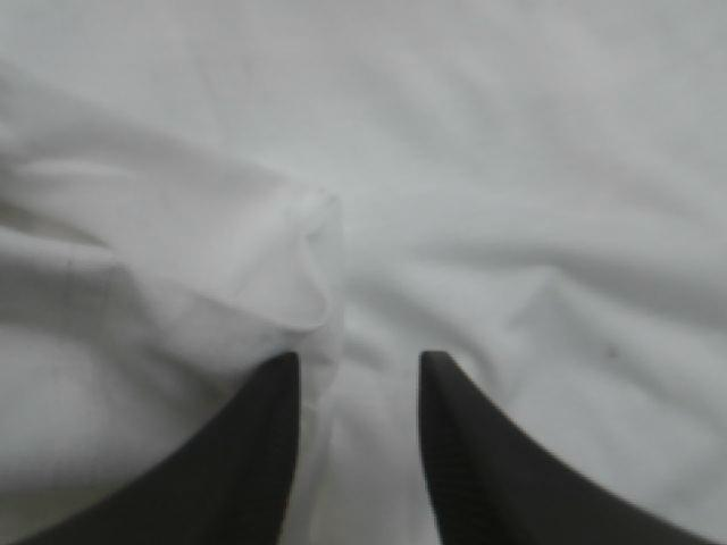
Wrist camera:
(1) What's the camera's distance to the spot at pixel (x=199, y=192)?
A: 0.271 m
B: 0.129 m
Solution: B
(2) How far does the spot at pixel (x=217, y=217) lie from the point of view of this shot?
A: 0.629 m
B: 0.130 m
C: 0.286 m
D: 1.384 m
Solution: B
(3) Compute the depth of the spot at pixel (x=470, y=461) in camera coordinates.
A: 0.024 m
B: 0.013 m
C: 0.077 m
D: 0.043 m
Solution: C
